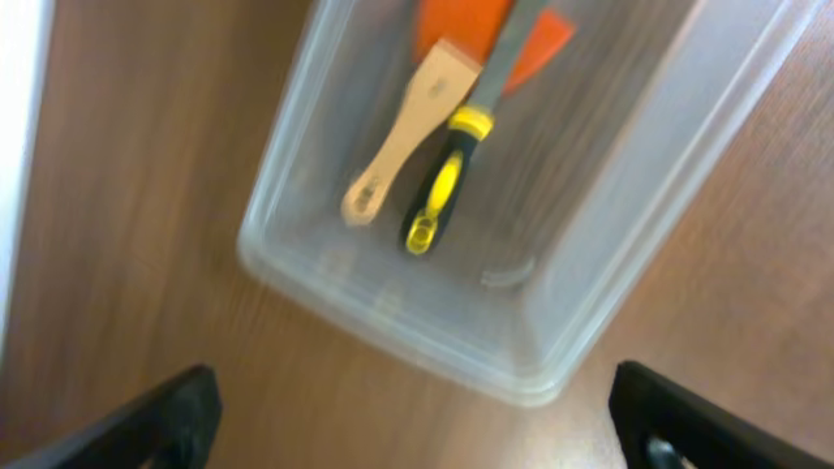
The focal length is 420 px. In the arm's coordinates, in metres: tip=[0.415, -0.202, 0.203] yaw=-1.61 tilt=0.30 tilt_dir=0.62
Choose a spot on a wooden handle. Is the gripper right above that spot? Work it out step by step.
Wooden handle: at (445, 78)
Going straight down, the gripper lands at: (475, 218)
Error right in the image ~ -0.022 m
Error up in the image ~ 0.092 m
Image right, in the arm's axes = (cos(yaw), sin(yaw)) = (cos(-1.61), sin(-1.61)) = (-0.039, -0.999)
Image up, in the arm's axes = (-sin(yaw), cos(yaw)) = (0.999, -0.039)
Move = error right * image right + error up * image up = -0.022 * (-0.039, -0.999) + 0.092 * (0.999, -0.039) = (0.093, 0.018) m
New position = tip + move = (0.415, -0.202) + (0.093, 0.018) = (0.508, -0.184) m
Distance to move = sqrt(0.093**2 + 0.018**2) = 0.095 m
Lined up (within 0.02 m)? 0.095 >= 0.02, so no
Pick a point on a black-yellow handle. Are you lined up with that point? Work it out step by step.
Black-yellow handle: at (471, 123)
Going straight down, the gripper lands at: (475, 218)
Error right in the image ~ -0.005 m
Error up in the image ~ 0.066 m
Image right, in the arm's axes = (cos(yaw), sin(yaw)) = (cos(-1.61), sin(-1.61)) = (-0.039, -0.999)
Image up, in the arm's axes = (-sin(yaw), cos(yaw)) = (0.999, -0.039)
Move = error right * image right + error up * image up = -0.005 * (-0.039, -0.999) + 0.066 * (0.999, -0.039) = (0.066, 0.002) m
New position = tip + move = (0.415, -0.202) + (0.066, 0.002) = (0.481, -0.200) m
Distance to move = sqrt(0.066**2 + 0.002**2) = 0.066 m
Lined up (within 0.02 m)? 0.066 >= 0.02, so no
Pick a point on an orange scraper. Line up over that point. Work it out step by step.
Orange scraper: at (459, 24)
Going straight down, the gripper lands at: (475, 218)
Error right in the image ~ -0.014 m
Error up in the image ~ 0.127 m
Image right, in the arm's axes = (cos(yaw), sin(yaw)) = (cos(-1.61), sin(-1.61)) = (-0.039, -0.999)
Image up, in the arm's axes = (-sin(yaw), cos(yaw)) = (0.999, -0.039)
Move = error right * image right + error up * image up = -0.014 * (-0.039, -0.999) + 0.127 * (0.999, -0.039) = (0.127, 0.009) m
New position = tip + move = (0.415, -0.202) + (0.127, 0.009) = (0.542, -0.193) m
Distance to move = sqrt(0.127**2 + 0.009**2) = 0.127 m
Lined up before moving (within 0.02 m)? 0.127 >= 0.02, so no
